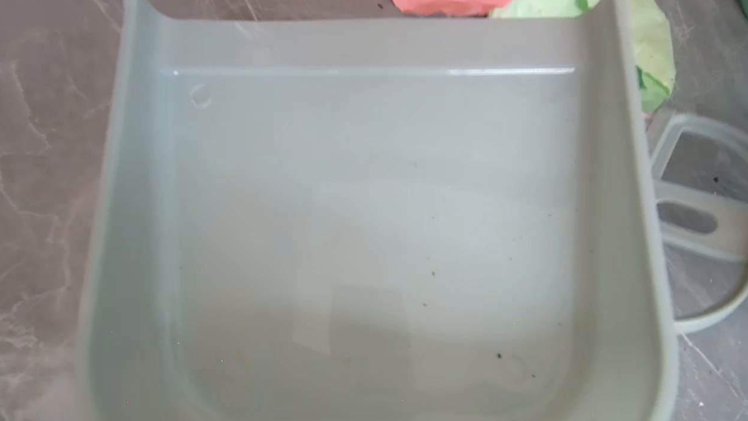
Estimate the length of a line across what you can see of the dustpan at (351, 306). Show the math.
True size ≈ 12.0 cm
Endpoints: (81, 305), (671, 309)
Size in the image = sqrt((671 - 81)^2 + (309 - 305)^2) = 590 px
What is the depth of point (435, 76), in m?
0.111
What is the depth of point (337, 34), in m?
0.112
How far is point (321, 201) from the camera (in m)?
0.107
